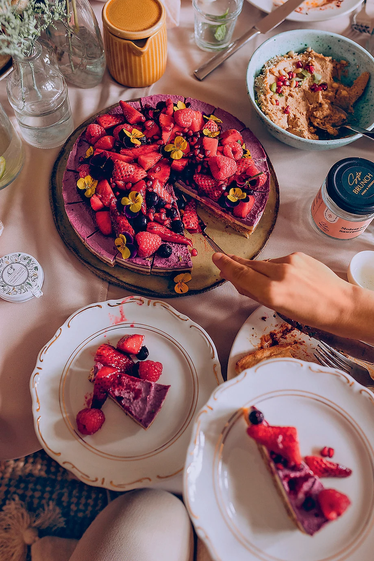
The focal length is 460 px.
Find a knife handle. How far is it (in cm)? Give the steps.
Pixel: (224, 54)
Opposite edges: (195, 77), (257, 29)
Span in the image = sqrt((257 - 195)**2 + (77 - 29)**2) = 78 px
Real span ~ 12.4 cm
Distance = focal length * real span / span in the image = 460 * 12.4 / 78 = 73.1 cm
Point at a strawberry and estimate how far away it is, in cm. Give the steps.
Pixel: (277, 440)
Opposite edges: (250, 425), (301, 456)
Span in the image = sqrt((301 - 250)**2 + (456 - 425)**2) = 60 px
Real span ~ 5.7 cm
Distance = focal length * real span / span in the image = 460 * 5.7 / 60 = 43.7 cm
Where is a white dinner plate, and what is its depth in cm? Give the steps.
Pixel: (119, 431)
Opposite edges: (84, 481), (165, 303)
Span in the image = sqrt((165 - 84)**2 + (481 - 303)**2) = 196 px
Real span ~ 22.5 cm
Distance = focal length * real span / span in the image = 460 * 22.5 / 196 = 52.8 cm
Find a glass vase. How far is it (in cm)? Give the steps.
Pixel: (39, 100)
Opposite edges: (27, 55), (53, 147)
Span in the image = sqrt((53 - 27)**2 + (147 - 55)**2) = 96 px
Real span ~ 13.0 cm
Distance = focal length * real span / span in the image = 460 * 13.0 / 96 = 62.3 cm
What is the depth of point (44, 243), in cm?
62.1
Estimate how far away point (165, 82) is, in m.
0.73
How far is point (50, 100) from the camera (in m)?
0.63
